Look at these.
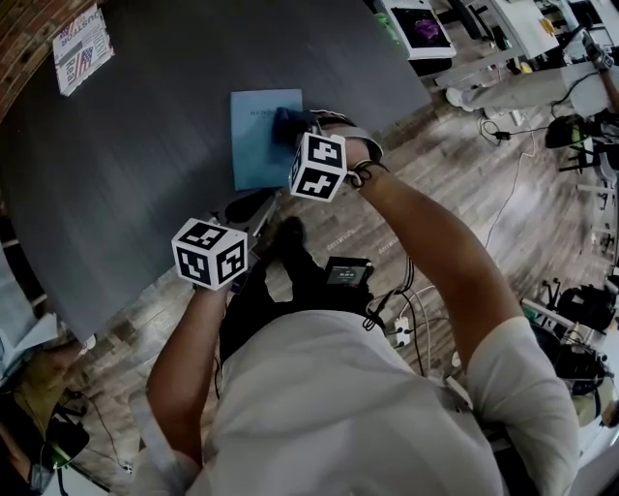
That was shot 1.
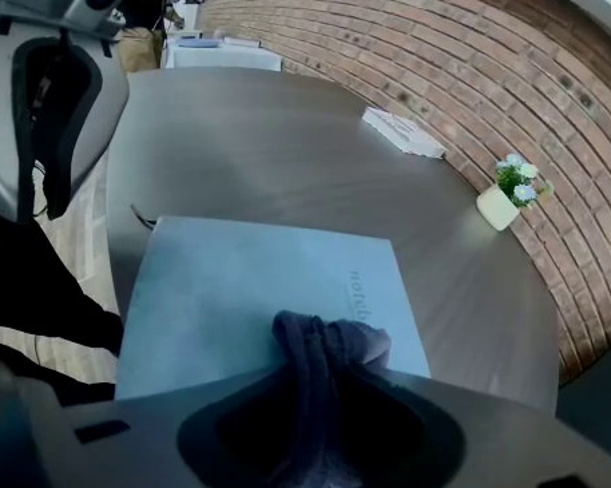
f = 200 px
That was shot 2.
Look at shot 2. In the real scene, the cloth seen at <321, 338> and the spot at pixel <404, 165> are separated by 16.3 in, point to point.
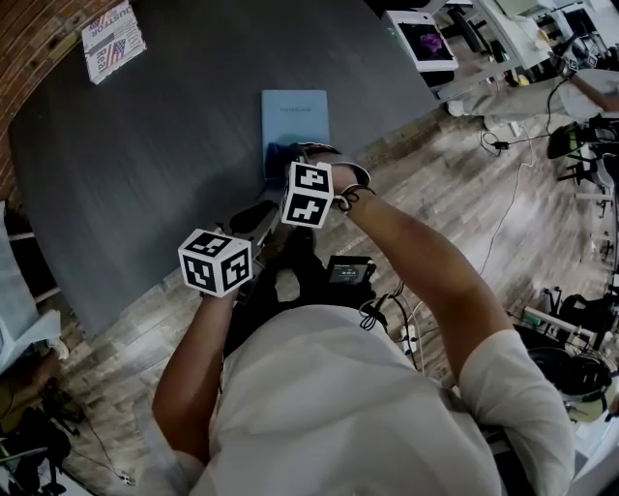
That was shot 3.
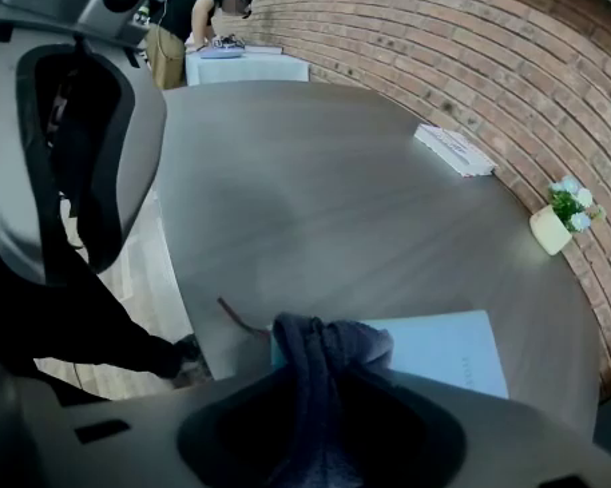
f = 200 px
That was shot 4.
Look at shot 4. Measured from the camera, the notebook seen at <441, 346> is 5.2 in away.
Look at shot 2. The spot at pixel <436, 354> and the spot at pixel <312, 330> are 5.3 in apart.
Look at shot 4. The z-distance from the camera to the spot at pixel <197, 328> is 5.0 in.
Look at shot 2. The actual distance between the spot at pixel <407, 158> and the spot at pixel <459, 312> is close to 14.6 in.
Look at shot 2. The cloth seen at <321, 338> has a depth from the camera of 4.0 in.
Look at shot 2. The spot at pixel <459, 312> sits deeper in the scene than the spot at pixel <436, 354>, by 1.6 in.
